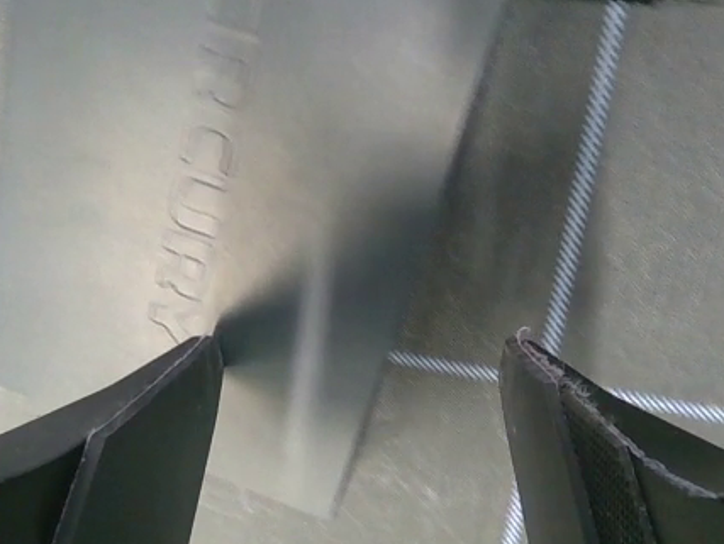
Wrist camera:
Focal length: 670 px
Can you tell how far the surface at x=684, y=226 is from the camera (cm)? 14.5
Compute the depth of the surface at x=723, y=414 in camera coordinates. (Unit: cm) 15.4
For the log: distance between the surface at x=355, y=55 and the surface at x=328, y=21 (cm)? 0.8
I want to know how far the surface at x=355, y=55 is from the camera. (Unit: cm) 13.2
